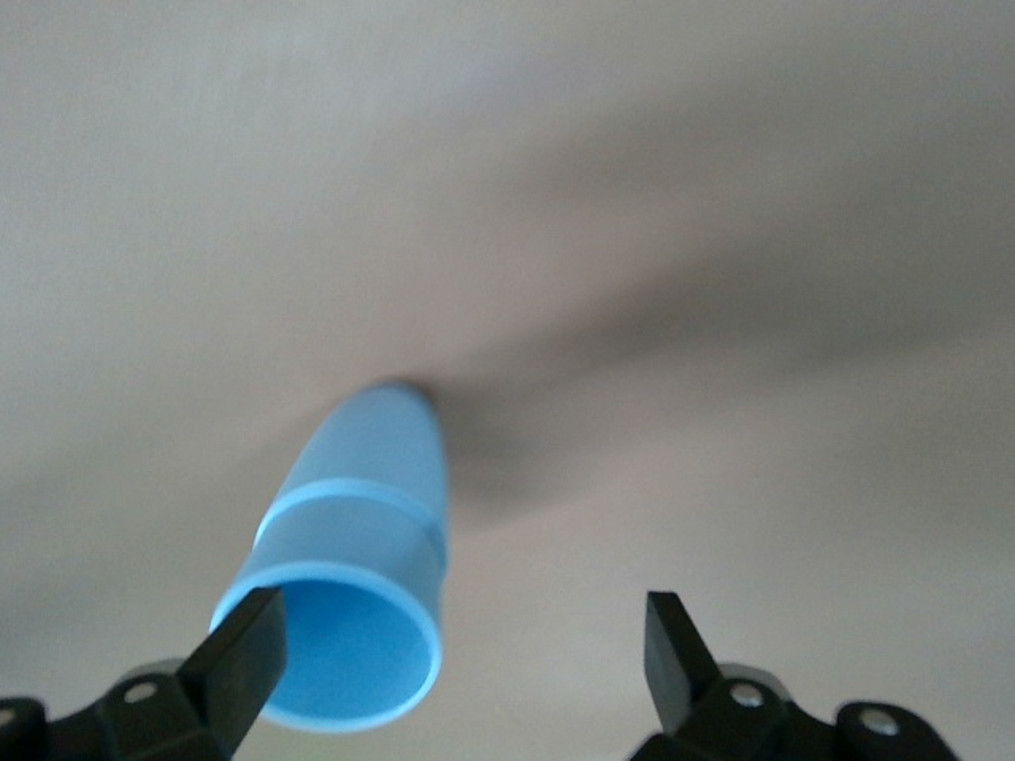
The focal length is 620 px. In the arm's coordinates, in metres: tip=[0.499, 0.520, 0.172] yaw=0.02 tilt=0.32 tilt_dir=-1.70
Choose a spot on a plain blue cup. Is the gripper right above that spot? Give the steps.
Plain blue cup: at (351, 539)
Where the gripper would land: (503, 352)
Error right in the picture ≈ -0.042 m
Error up in the picture ≈ -0.004 m
Picture right, in the arm's axes = (cos(yaw), sin(yaw)) = (cos(0.02), sin(0.02)) = (1.000, 0.020)
Picture up, in the arm's axes = (-sin(yaw), cos(yaw)) = (-0.020, 1.000)
Move = error right * picture right + error up * picture up = -0.042 * (1.000, 0.020) + (-0.004) * (-0.020, 1.000) = (-0.042, -0.005) m
Goal = tip + move = (0.499, 0.520) + (-0.042, -0.005) = (0.457, 0.515) m
Length of the move = sqrt((-0.042)^2 + (-0.005)^2) = 0.042 m
Lined up (within 0.02 m)? 0.042 >= 0.02, so no
